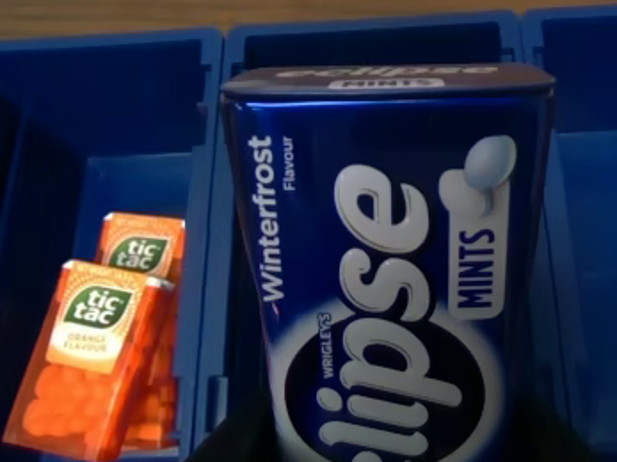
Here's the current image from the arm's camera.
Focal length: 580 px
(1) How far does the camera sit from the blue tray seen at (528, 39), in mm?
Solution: 179 millimeters
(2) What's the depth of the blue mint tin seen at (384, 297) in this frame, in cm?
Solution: 6.9 centimeters
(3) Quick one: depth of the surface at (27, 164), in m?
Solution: 0.249 meters
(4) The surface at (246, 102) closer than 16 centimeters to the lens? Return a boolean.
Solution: True
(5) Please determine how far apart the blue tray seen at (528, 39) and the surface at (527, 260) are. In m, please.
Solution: 0.138 meters
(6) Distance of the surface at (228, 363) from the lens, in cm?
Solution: 16.9 centimeters
